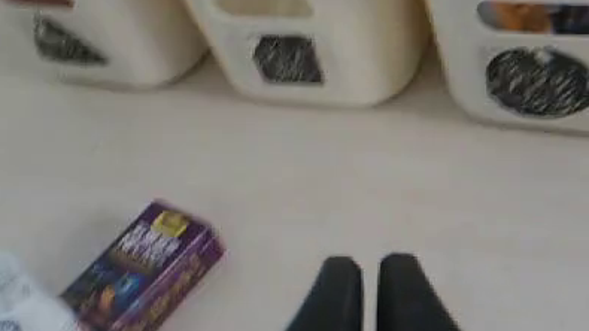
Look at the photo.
Q: What's the biggest dimension of the box at (140,279)? In metres, please. Number only.
A: 0.084
Q: Planning a pinch grasp: is the box at (140,279) narrower than the 0.042 m finger gap? Answer yes or no.
A: no
